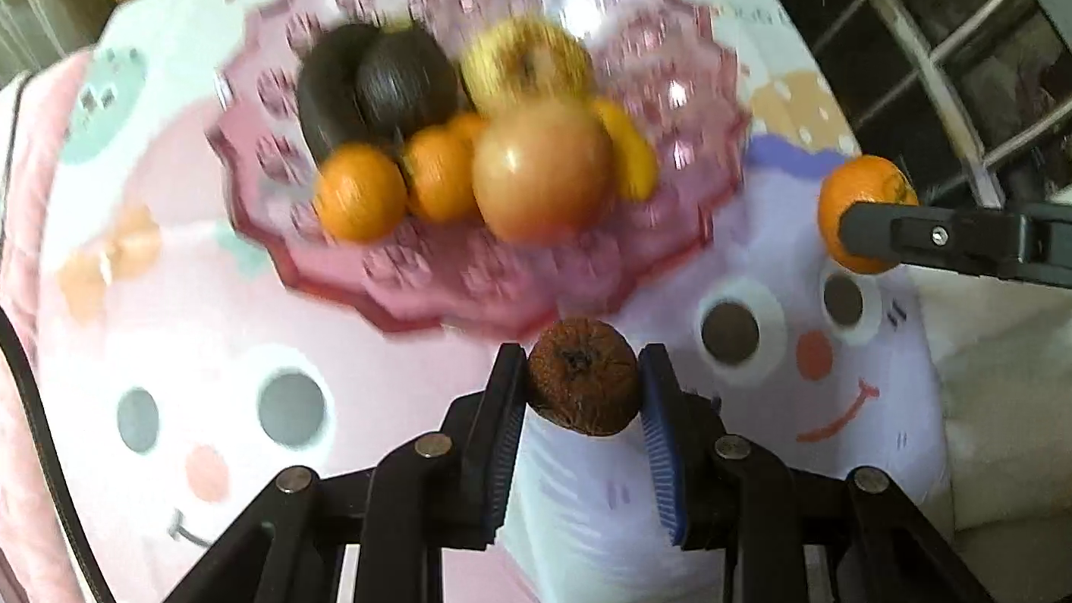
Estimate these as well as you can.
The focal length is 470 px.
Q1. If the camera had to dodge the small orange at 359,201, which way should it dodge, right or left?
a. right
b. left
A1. a.

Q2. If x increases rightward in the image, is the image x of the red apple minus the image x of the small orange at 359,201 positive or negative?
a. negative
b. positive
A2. b.

